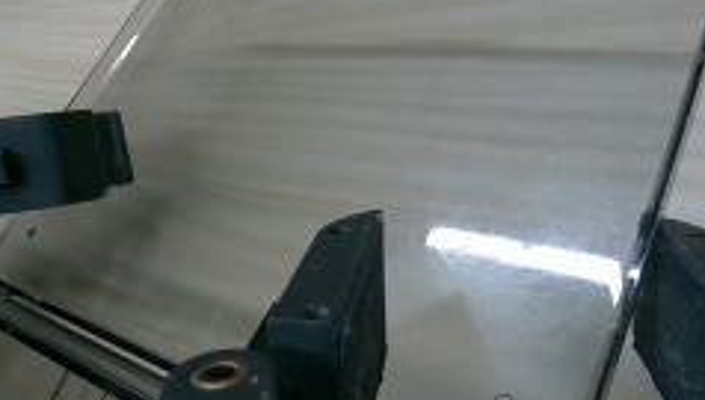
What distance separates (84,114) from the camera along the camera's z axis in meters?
0.18

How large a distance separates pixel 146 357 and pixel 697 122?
0.17 m

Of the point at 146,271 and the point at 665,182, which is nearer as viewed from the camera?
the point at 665,182

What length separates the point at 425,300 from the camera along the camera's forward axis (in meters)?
0.15

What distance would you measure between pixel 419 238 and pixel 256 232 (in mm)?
59

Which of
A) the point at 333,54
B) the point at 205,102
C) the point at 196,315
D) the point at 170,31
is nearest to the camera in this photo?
the point at 196,315

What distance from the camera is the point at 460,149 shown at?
0.17 meters

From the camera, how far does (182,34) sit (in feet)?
0.94

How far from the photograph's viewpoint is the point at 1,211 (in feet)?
0.56

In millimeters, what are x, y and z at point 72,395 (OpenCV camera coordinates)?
(-86, 61, 214)

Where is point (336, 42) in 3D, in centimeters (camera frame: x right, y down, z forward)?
(-0.5, -5.3, 22.3)

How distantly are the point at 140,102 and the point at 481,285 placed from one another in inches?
7.22

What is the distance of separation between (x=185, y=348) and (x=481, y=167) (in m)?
0.10

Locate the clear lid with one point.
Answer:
[425, 149]

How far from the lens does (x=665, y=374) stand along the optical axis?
8.4 cm

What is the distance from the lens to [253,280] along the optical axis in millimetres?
193

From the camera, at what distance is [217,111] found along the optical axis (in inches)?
9.60

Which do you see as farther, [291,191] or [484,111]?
[291,191]
